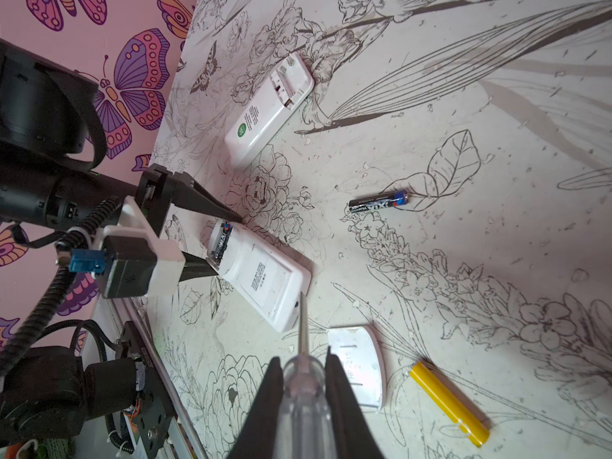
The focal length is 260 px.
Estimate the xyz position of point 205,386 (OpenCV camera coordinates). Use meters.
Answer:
(-0.114, 0.167, 0.296)

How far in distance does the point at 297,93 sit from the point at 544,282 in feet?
0.77

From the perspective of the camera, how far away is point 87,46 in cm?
45.5

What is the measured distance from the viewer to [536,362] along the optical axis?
0.13 meters

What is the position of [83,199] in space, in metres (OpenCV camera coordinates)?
(-0.188, -0.024, 0.216)

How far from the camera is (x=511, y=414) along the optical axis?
135 mm

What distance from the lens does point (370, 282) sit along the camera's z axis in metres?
0.19

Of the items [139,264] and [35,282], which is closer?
[139,264]

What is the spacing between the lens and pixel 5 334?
1.658 ft

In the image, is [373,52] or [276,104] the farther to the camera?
[276,104]

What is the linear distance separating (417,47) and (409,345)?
7.95 inches

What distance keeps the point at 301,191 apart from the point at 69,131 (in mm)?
194

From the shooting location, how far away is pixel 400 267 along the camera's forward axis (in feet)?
0.59

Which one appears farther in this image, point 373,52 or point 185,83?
point 185,83

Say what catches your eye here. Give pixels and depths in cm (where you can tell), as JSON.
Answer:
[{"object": "white cover", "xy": [359, 369], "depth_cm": 18.6}, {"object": "remote", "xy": [260, 278], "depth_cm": 24.3}, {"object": "loose black battery", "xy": [379, 201], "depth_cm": 18.6}, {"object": "yellow battery", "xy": [449, 404], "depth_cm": 14.5}, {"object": "clear-handled screwdriver", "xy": [302, 397]}]

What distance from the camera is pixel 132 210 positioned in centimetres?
20.9

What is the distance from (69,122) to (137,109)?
40.6 centimetres

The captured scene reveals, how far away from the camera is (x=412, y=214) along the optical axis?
7.08 inches
